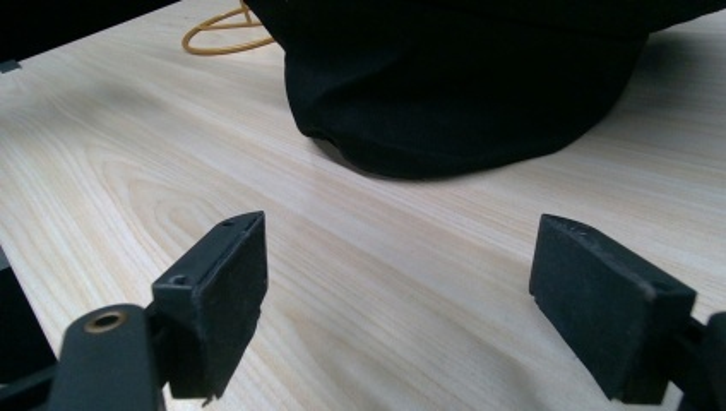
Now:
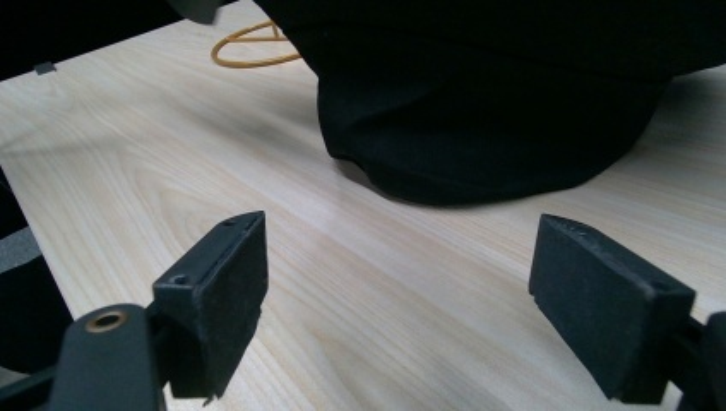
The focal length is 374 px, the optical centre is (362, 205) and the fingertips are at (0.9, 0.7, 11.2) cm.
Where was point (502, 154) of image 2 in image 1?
[479, 122]
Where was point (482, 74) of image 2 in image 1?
[451, 36]
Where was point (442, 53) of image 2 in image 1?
[409, 15]
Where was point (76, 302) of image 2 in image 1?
[39, 298]
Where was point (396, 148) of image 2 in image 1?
[367, 120]
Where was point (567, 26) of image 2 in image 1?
out of view
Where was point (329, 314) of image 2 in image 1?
[303, 294]
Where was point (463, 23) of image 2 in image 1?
out of view
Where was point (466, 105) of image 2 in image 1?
[438, 71]
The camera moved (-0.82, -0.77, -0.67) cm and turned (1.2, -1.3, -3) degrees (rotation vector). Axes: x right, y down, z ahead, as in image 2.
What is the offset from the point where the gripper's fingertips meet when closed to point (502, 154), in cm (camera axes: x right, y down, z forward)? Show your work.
In image 1: (479, 122)
Lens distortion: small
With the camera's turn undone = (479, 122) rotated by (-1.2, 1.3, 3) degrees = (492, 136)
Disparity in y = 136 − 154 = -18 px
Pixels from centre = 136 − 205 = -69 px
Depth = (focal length × move down − pixels from centre × move ahead) / disparity = (374 × (-0.77) − (-69) × (-0.67)) / (-18) = (-287.98 − 46.23) / (-18) = -334.21 / (-18) = 18.6 cm
Right of the camera = (x − centre x) × depth / focal length = (502 − 362) × 18.6 / 374 = 7.0 cm
Down from the camera = (y − centre y) × depth / focal length = (154 − 205) × 18.6 / 374 = -2.5 cm
From the fingertips = (right, down, depth) − fingertips = (7.0, -2.5, 18.6) − (0.9, 0.7, 11.2) = (6.1, -3.2, 7.4) cm
Between the fingers? no
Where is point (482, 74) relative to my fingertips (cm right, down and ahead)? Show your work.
In image 1: (451, 36)
Lens distortion: small
With the camera's turn undone = (451, 36) rotated by (-1.2, 1.3, 3) degrees = (468, 49)
Disparity in y = 49 − 74 = -25 px
Pixels from centre = 49 − 205 = -156 px
Depth = (focal length × move down − pixels from centre × move ahead) / disparity = (374 × (-0.77) − (-156) × (-0.67)) / (-25) = (-287.98 − 104.52) / (-25) = -392.5 / (-25) = 15.7 cm
Right of the camera = (x − centre x) × depth / focal length = (482 − 362) × 15.7 / 374 = 5.0 cm
Down from the camera = (y − centre y) × depth / focal length = (74 − 205) × 15.7 / 374 = -5.5 cm
From the fingertips = (right, down, depth) − fingertips = (5.0, -5.5, 15.7) − (0.9, 0.7, 11.2) = (4.1, -6.2, 4.5) cm
Between the fingers? no
